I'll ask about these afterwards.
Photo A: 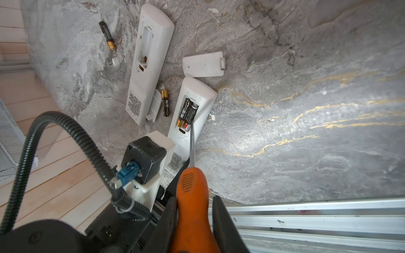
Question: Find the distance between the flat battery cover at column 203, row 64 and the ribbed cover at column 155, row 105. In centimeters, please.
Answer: Approximately 12.1 cm.

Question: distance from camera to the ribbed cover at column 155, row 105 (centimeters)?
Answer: Approximately 25.3 cm.

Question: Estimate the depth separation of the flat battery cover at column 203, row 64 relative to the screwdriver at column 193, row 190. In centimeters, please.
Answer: Approximately 8.6 cm.

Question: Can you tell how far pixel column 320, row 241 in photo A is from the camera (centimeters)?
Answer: Approximately 18.5 cm.

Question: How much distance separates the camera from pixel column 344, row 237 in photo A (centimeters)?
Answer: Approximately 16.8 cm.

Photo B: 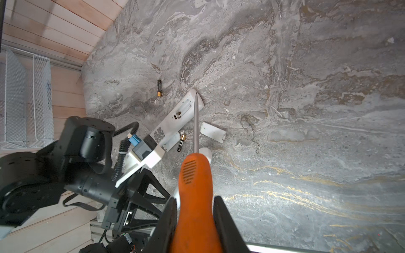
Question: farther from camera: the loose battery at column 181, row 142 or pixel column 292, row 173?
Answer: The loose battery at column 181, row 142.

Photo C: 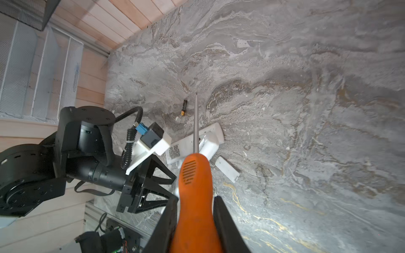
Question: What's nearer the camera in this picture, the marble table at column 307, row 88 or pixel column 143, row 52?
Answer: The marble table at column 307, row 88.

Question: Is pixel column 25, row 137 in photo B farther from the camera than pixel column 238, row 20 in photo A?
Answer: Yes.

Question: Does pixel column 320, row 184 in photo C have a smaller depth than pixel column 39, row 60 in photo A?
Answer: Yes.

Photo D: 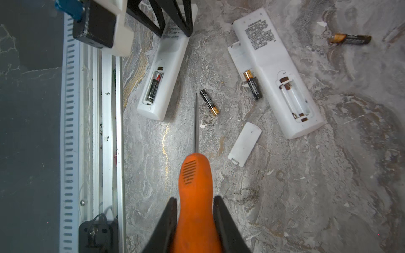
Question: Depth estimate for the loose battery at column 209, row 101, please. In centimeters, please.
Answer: Approximately 21.9 cm.

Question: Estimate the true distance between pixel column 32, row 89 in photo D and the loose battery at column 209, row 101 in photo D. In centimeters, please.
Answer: Approximately 37.0 cm.

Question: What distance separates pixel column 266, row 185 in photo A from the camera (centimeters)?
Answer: Approximately 19.8 cm.

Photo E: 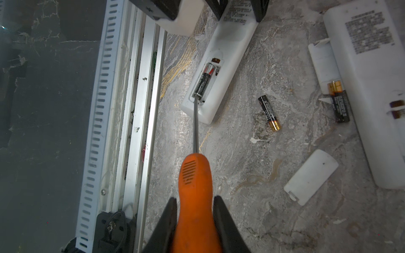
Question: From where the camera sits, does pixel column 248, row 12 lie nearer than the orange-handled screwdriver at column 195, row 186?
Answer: No.

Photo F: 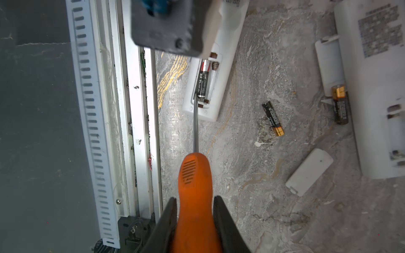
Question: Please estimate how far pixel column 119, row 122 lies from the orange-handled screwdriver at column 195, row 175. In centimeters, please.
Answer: Approximately 18.4 cm.

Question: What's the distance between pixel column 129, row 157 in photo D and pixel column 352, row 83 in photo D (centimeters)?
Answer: Approximately 35.1 cm.

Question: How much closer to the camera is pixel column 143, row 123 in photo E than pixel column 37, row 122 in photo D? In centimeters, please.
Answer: 5.7 cm.

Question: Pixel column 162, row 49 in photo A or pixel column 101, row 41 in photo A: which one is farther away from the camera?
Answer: Pixel column 101, row 41 in photo A.

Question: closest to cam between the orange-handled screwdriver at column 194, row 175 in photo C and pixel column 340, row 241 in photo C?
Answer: The orange-handled screwdriver at column 194, row 175 in photo C.

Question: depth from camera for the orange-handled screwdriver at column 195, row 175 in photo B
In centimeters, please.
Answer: Approximately 9.0 cm.

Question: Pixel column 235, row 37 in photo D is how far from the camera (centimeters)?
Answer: Approximately 22.9 cm.

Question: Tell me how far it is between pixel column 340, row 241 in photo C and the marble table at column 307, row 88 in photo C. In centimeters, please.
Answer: Approximately 23.7 cm.

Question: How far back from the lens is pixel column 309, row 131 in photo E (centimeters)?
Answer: Approximately 16.6 cm.

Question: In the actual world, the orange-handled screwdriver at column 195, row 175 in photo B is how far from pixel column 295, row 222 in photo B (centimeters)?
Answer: Approximately 24.2 cm.

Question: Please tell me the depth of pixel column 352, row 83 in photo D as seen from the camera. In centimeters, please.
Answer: Approximately 19.5 cm.

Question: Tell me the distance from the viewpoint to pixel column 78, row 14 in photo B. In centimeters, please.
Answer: Approximately 54.3 cm.

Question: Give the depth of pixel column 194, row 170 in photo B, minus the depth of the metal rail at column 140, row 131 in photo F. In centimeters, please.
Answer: -12.9 cm.

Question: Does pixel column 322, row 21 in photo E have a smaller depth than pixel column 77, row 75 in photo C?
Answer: Yes.

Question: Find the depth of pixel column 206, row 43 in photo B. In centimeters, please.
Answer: Approximately 31.8 cm.

